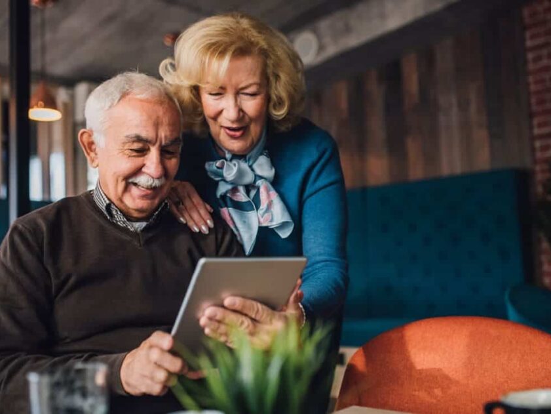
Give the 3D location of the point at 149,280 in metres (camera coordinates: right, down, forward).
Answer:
(-0.29, 0.17, 1.45)

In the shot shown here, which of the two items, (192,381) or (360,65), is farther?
(360,65)

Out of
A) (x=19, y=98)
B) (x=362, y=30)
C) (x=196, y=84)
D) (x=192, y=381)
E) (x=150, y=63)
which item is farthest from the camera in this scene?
(x=150, y=63)

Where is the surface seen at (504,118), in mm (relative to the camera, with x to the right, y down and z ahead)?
(1863, -721, 5109)

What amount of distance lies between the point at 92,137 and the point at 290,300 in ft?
2.18

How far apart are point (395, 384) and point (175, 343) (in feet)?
1.68

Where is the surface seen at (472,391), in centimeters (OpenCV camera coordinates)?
(39, 37, 126)

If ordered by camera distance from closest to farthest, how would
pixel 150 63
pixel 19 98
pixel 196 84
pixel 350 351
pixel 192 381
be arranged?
pixel 192 381, pixel 196 84, pixel 19 98, pixel 350 351, pixel 150 63

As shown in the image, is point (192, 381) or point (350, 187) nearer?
point (192, 381)

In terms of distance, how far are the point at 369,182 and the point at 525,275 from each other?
174cm

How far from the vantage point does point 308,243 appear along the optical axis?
5.54 ft

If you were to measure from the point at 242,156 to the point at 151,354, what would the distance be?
2.77 feet

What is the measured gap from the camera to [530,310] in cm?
341

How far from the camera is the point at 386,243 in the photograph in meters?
5.56

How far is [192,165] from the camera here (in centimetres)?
181

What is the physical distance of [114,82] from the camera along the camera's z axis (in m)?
1.51

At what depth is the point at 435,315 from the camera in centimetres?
508

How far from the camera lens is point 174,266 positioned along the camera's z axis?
1.51 meters

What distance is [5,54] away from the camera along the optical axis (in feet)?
22.0

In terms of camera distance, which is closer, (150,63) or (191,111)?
(191,111)

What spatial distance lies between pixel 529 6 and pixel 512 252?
6.51 feet

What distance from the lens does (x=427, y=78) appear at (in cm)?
557

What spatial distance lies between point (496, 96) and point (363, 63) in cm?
135
